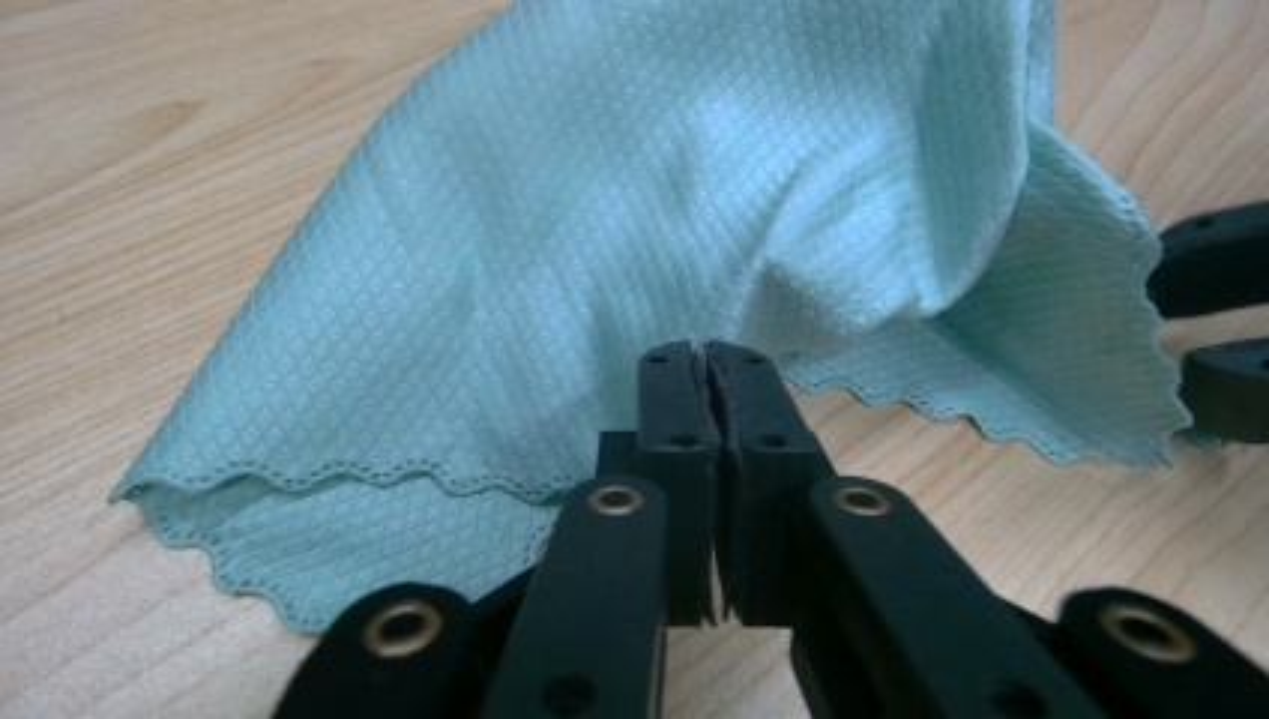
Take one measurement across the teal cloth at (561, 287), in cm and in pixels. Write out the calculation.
True span ≈ 14.0 cm
Edge pixels: (212, 357), (1110, 177)
Span in pixels = √((1110 − 212)² + (357 − 177)²) = 916 px
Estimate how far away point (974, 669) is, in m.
0.048
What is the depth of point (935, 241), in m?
0.121
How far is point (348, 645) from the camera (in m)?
0.056
